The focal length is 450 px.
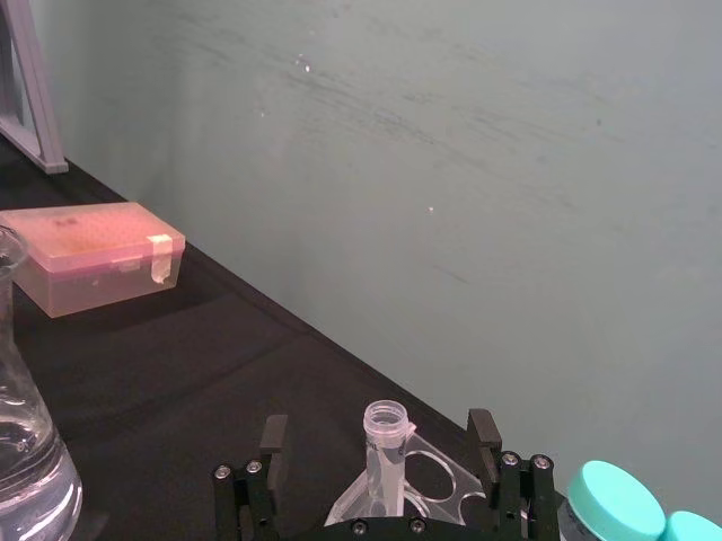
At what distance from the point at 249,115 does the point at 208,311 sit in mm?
583

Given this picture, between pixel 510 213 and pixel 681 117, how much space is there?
231mm

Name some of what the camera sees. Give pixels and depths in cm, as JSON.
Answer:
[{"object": "test tube", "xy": [386, 444], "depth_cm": 17.5}]

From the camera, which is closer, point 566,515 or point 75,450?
point 566,515

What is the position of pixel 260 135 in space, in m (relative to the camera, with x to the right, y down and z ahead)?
(-0.195, -0.266, 0.868)

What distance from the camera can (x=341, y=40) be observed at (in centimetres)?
73.5

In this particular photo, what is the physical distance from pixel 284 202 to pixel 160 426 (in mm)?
639

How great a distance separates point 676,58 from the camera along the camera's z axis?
1.703ft

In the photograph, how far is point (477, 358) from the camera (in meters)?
0.746

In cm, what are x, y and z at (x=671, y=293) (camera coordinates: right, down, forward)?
(40.9, 2.9, 57.7)

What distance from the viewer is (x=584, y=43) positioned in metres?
0.563

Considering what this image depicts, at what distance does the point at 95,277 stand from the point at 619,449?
2.382 feet

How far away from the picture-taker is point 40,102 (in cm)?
51.8

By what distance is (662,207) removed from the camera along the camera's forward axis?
1.834ft

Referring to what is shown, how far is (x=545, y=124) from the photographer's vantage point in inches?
23.92

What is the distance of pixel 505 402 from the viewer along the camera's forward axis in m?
0.740

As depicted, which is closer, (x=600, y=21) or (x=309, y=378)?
(x=309, y=378)

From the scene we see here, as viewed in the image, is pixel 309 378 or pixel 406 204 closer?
pixel 309 378
